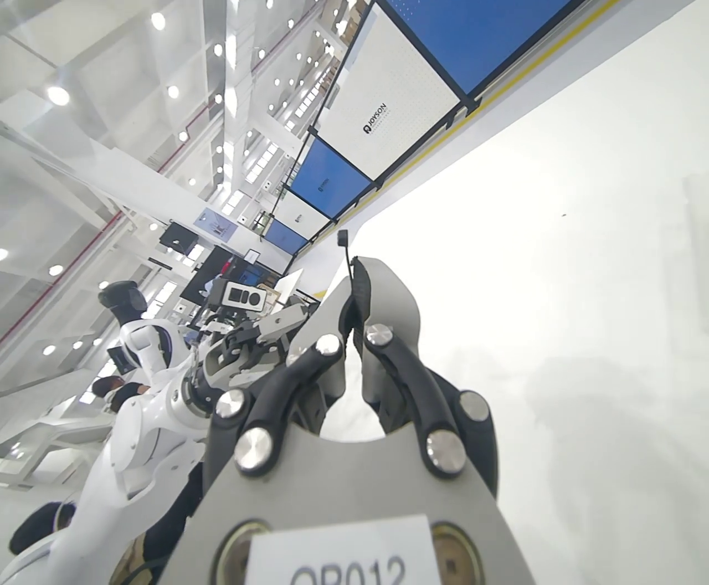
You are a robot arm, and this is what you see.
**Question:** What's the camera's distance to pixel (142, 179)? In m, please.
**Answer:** 3.739 meters

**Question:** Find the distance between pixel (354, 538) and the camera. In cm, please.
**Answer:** 4.4 centimeters

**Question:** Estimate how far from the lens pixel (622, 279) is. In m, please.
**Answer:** 0.172 meters

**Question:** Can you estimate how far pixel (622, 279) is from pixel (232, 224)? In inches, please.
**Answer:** 198.4 inches

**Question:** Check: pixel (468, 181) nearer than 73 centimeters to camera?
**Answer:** yes

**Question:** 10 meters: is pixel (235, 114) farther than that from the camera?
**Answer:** no

